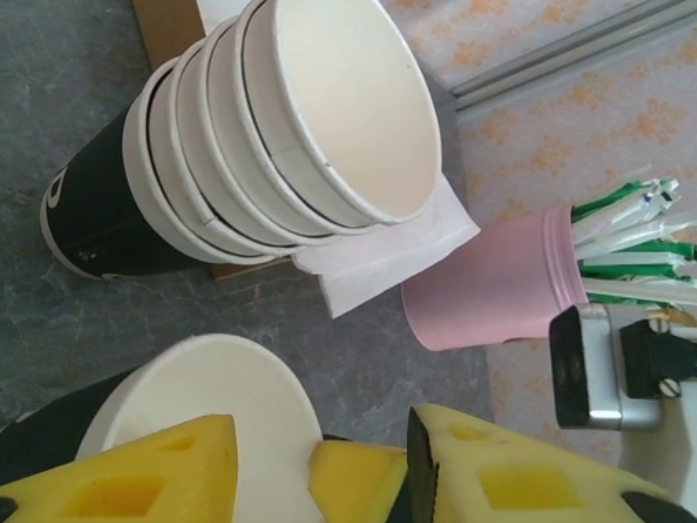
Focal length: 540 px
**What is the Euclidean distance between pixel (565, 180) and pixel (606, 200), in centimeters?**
27.4 centimeters

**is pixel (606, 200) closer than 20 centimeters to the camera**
nope

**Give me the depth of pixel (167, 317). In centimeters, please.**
30.1 centimeters

